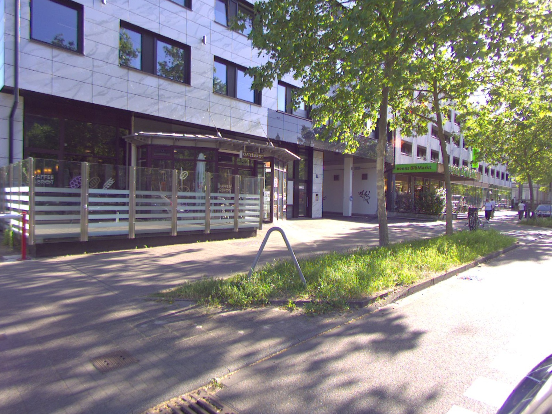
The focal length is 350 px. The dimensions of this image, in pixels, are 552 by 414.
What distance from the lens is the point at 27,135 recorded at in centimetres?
1136

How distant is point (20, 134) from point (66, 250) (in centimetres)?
529

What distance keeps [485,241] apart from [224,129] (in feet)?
38.3

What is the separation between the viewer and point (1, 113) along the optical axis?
10.2 m

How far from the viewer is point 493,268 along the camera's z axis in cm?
834

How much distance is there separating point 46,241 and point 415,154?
35766mm

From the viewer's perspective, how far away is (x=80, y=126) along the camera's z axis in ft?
43.4

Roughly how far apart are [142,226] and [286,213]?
404 inches

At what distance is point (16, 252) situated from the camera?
7.63 meters

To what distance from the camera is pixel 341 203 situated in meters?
31.0

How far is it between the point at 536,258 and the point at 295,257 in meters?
6.88

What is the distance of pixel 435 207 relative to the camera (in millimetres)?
25667

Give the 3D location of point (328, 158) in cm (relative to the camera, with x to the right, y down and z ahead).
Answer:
(477, -419, 3177)

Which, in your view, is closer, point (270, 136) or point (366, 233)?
point (366, 233)

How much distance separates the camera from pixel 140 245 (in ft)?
29.9

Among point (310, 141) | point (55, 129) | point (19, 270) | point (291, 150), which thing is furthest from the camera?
point (310, 141)

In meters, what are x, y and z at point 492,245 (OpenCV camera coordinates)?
(6.32, 1.09, 10.53)

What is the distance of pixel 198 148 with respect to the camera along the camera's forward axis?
1387cm

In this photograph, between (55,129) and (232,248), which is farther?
(55,129)

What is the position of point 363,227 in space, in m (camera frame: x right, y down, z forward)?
(4.08, 0.91, 16.49)

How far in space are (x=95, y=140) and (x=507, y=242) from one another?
1539 cm

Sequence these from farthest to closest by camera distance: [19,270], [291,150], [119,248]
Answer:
1. [291,150]
2. [119,248]
3. [19,270]

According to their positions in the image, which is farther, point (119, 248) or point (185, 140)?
point (185, 140)
